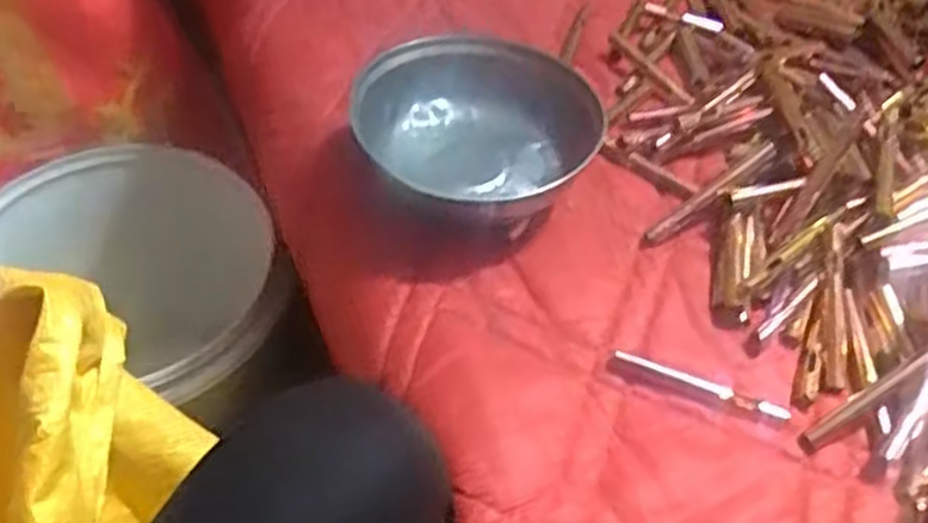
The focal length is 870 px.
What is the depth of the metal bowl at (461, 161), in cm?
51.2
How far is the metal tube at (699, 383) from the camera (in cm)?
43.9
